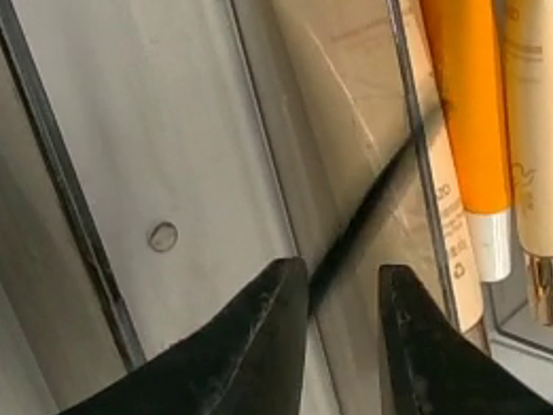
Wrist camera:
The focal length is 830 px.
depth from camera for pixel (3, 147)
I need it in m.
about 0.168 m
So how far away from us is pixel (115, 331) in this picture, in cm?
about 14.9 cm
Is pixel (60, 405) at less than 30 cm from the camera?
yep
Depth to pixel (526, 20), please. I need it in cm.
about 21.9 cm
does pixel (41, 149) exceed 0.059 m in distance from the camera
yep
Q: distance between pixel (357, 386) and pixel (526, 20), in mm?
about 127 mm
